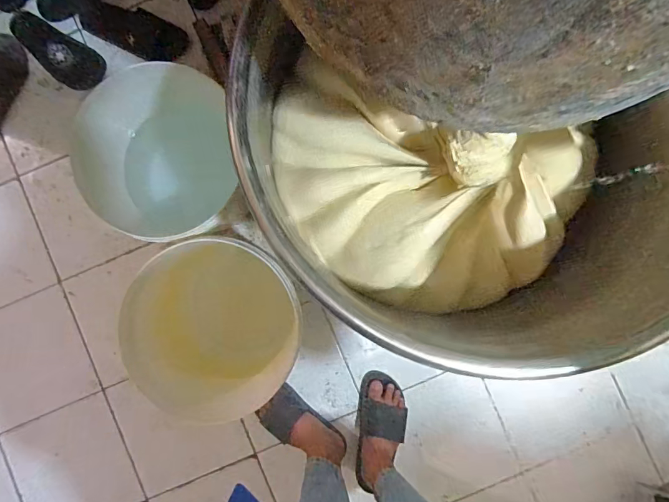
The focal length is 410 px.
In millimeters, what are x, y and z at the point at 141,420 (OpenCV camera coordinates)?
(-498, 432, 1054)

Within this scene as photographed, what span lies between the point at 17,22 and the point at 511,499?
1.66 meters

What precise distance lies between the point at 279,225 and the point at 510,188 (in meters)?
0.33

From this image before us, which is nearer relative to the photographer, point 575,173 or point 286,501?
point 575,173

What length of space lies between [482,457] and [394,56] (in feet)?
3.68

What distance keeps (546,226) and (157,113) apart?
0.76 meters

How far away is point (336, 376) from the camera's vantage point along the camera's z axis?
1072 millimetres

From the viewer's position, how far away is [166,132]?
0.87m

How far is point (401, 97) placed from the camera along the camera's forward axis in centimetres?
28.7

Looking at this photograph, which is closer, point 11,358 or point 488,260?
point 488,260

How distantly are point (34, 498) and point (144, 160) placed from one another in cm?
94.1

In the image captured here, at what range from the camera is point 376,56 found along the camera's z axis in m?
0.25

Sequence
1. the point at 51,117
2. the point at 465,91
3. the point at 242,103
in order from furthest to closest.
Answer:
the point at 51,117 → the point at 242,103 → the point at 465,91

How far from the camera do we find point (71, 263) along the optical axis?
0.97 m

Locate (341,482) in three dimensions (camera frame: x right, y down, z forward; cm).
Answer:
(1.0, 48.1, 90.2)

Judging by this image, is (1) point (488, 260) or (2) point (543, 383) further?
(2) point (543, 383)

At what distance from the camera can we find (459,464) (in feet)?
3.63

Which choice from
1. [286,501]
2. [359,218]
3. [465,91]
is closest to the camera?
[465,91]

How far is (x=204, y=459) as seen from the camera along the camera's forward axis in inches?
41.38

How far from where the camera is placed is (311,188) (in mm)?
542

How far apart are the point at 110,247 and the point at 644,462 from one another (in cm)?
143.3

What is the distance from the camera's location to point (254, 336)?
99.0 cm

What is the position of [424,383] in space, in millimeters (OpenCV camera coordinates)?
(223, 334, 1102)
